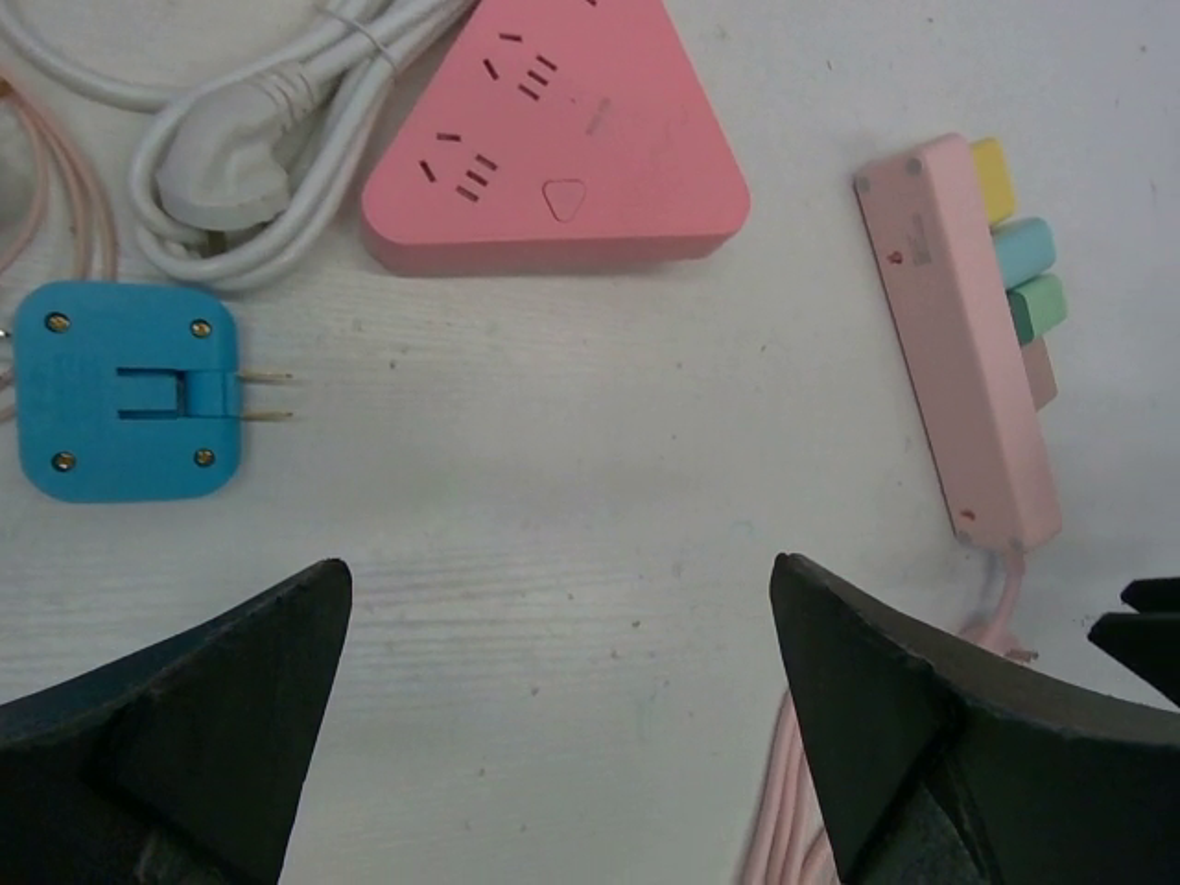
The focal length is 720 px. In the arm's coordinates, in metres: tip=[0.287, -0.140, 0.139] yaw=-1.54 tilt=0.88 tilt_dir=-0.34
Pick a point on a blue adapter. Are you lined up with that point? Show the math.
Blue adapter: at (126, 391)
Spot straight below the gripper: (436, 500)
Offset right in the picture: about -0.094 m
Offset up in the picture: about 0.038 m
Picture right, in the arm's axes = (cos(yaw), sin(yaw)) = (cos(-1.54), sin(-1.54)) = (0.031, -1.000)
Picture up, in the arm's axes = (-sin(yaw), cos(yaw)) = (1.000, 0.031)
Move = offset right * picture right + offset up * picture up = -0.094 * (0.031, -1.000) + 0.038 * (1.000, 0.031) = (0.035, 0.095) m
Target = tip + move = (0.287, -0.140) + (0.035, 0.095) = (0.322, -0.045) m
Length of the move = sqrt(0.035^2 + 0.095^2) = 0.101 m
Lined up (within 0.02 m)? 0.101 >= 0.02, so no
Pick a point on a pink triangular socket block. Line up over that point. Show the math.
Pink triangular socket block: at (554, 146)
Spot straight below the gripper: (436, 500)
Offset right in the picture: about 0.032 m
Offset up in the picture: about 0.119 m
Picture right, in the arm's axes = (cos(yaw), sin(yaw)) = (cos(-1.54), sin(-1.54)) = (0.031, -1.000)
Picture up, in the arm's axes = (-sin(yaw), cos(yaw)) = (1.000, 0.031)
Move = offset right * picture right + offset up * picture up = 0.032 * (0.031, -1.000) + 0.119 * (1.000, 0.031) = (0.120, -0.028) m
Target = tip + move = (0.287, -0.140) + (0.120, -0.028) = (0.407, -0.168) m
Length of the move = sqrt(0.120^2 + (-0.028)^2) = 0.123 m
Already lined up (within 0.02 m)? 0.123 >= 0.02, so no
